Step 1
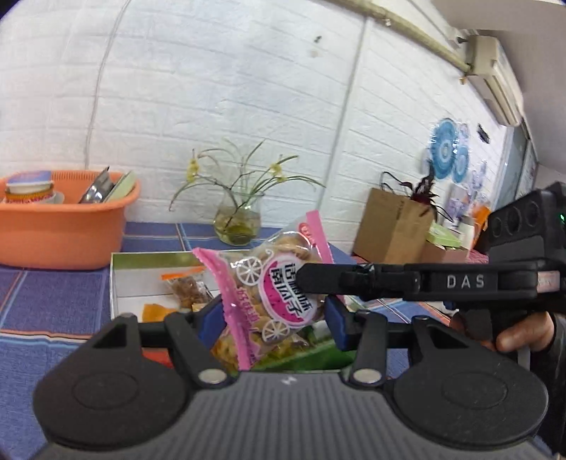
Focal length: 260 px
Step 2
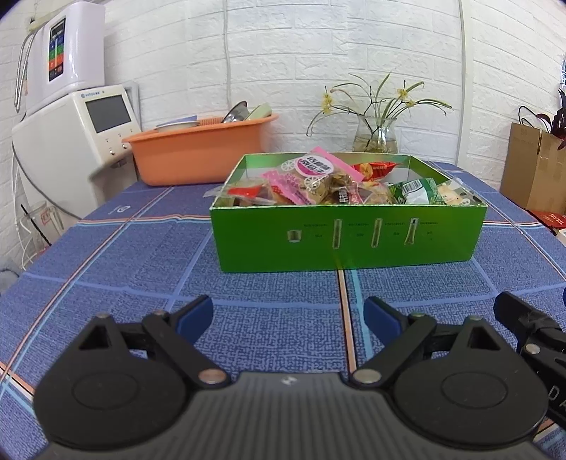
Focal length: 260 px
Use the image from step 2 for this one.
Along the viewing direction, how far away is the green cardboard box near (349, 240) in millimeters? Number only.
230
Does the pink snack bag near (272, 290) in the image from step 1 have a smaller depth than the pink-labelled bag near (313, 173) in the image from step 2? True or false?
true
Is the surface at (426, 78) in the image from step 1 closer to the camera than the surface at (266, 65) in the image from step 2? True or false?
false
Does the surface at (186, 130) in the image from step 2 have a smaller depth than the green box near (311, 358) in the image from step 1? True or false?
false
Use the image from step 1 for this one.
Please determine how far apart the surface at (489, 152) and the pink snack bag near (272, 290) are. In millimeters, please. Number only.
1900
